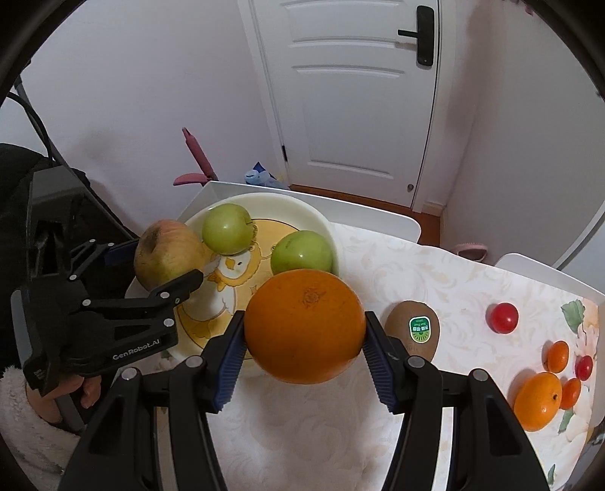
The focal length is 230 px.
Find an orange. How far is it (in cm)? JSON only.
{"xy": [303, 321], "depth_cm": 8.9}
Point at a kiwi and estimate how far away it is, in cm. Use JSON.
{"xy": [412, 321], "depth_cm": 15.6}
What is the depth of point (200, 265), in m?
0.186
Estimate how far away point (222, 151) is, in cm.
86.5
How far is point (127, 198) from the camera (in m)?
0.533
